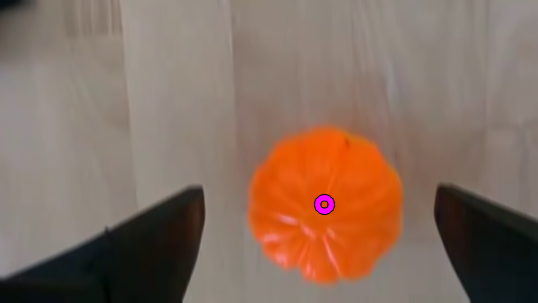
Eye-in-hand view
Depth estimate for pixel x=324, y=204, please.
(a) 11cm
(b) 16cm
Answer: (a) 11cm
